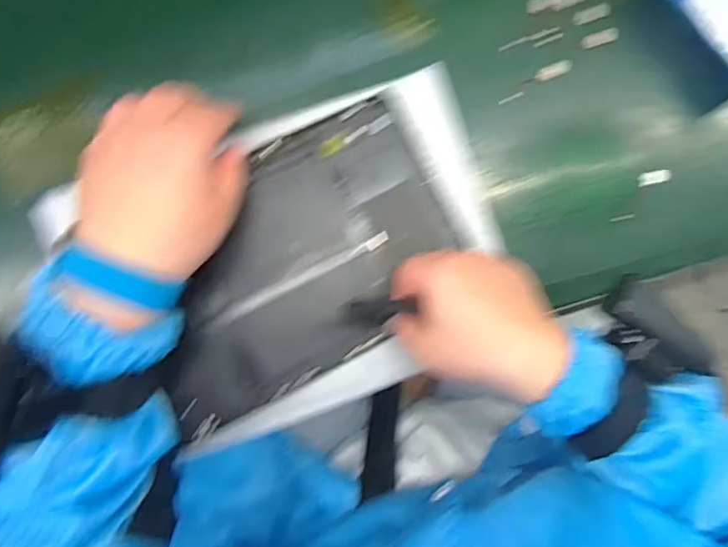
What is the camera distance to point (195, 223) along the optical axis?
0.296m

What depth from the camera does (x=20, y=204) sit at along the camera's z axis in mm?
387

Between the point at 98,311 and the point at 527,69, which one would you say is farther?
the point at 527,69

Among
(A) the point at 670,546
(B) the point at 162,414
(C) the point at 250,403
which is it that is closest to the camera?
(A) the point at 670,546

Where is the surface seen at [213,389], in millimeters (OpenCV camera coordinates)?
(-95, 74, 359)

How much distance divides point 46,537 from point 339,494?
0.212 metres

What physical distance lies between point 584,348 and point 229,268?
0.230 metres

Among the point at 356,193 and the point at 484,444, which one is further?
the point at 484,444

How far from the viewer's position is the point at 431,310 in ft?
1.036

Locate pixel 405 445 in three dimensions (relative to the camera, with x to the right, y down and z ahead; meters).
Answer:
(0.036, 0.140, 0.440)

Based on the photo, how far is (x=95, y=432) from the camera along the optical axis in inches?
11.14

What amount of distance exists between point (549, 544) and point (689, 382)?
12.2 cm

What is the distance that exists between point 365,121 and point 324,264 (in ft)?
0.347

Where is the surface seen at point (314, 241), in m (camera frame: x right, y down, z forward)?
(-0.033, -0.023, 0.374)

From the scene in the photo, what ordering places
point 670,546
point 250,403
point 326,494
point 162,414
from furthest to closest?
point 326,494, point 250,403, point 162,414, point 670,546

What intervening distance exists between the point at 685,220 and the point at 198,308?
35.0 cm

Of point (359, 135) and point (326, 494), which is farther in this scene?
point (326, 494)

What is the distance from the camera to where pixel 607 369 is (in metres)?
0.291

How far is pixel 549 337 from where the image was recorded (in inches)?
11.80

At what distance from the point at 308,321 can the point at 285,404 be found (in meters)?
0.057

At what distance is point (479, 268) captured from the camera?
0.325 m

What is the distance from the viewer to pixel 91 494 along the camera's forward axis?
10.83 inches

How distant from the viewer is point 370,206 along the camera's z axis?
14.84 inches
